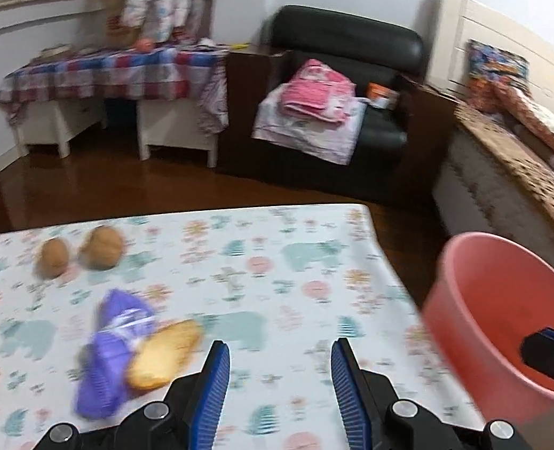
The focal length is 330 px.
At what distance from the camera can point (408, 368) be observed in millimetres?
225

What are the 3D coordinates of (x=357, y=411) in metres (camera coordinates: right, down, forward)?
(0.022, 0.049, 0.076)

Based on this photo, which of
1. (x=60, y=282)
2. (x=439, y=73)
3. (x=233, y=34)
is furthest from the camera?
(x=233, y=34)

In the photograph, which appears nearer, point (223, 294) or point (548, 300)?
point (223, 294)

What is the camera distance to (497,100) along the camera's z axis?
4.004 ft

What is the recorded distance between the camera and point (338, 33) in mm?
1457

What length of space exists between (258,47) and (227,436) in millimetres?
1586

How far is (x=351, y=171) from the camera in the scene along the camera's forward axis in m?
1.294

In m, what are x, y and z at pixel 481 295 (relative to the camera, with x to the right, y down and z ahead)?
(0.271, 0.086, 0.368)

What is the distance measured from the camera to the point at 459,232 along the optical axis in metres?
1.023

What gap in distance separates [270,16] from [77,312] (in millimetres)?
1880

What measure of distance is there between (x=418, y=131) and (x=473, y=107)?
48.7cm

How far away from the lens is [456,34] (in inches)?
53.78

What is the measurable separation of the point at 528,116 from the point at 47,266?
1.490 meters

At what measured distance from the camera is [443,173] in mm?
1239

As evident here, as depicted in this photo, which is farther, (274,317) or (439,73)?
(439,73)

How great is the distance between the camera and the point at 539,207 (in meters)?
0.603

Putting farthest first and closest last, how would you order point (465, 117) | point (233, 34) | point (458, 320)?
point (233, 34) > point (465, 117) > point (458, 320)

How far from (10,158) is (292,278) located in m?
2.033

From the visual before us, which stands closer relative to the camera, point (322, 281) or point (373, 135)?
point (322, 281)

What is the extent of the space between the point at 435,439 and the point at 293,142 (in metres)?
1.218

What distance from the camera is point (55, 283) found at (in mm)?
248

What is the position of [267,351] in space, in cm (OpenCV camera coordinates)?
(-0.7, 9.3, 23.0)
